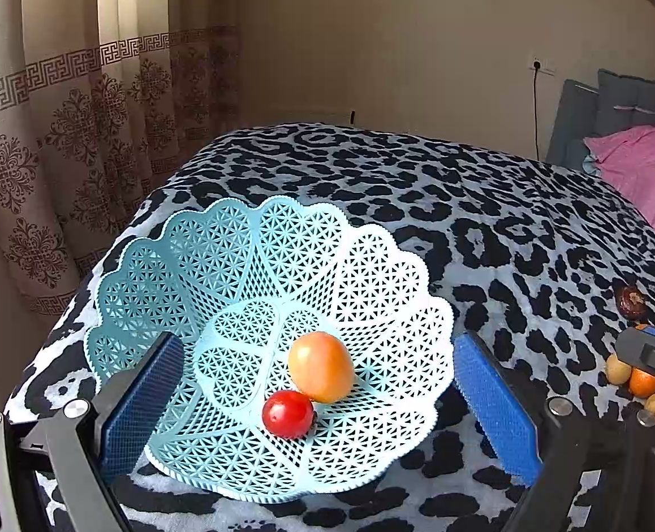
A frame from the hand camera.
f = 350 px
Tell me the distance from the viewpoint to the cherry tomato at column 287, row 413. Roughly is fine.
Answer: 0.18 metres
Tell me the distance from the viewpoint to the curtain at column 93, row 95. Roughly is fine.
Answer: 0.51 metres
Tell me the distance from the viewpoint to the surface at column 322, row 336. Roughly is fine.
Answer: 0.20 metres
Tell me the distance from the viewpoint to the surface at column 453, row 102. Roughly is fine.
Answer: 1.51 metres
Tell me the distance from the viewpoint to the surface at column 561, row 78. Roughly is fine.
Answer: 1.35 metres
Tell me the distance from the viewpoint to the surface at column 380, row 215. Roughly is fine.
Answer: 0.36 metres
